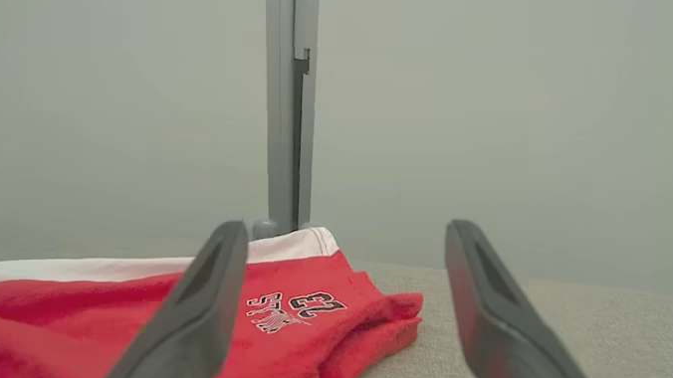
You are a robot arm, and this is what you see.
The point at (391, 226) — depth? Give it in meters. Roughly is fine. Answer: 0.75 m.
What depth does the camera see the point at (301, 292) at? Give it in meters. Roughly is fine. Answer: 0.35 m.
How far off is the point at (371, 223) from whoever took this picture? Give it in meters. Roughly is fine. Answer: 0.75 m.
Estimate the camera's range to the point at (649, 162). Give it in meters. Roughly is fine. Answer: 0.66 m.
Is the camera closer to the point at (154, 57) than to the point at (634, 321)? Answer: No.
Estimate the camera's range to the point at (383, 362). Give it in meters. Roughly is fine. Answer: 0.30 m.
